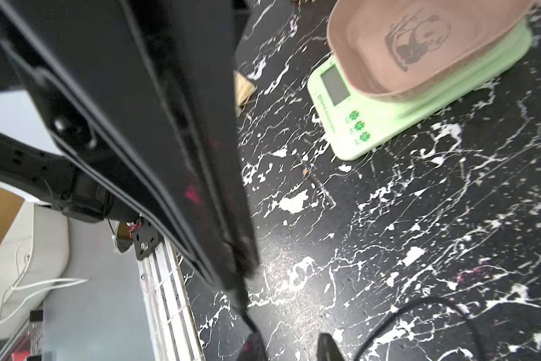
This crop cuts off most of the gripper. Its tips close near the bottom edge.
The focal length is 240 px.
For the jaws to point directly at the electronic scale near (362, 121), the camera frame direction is up.
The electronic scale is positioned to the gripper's right.
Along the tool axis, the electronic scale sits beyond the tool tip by 212 mm.
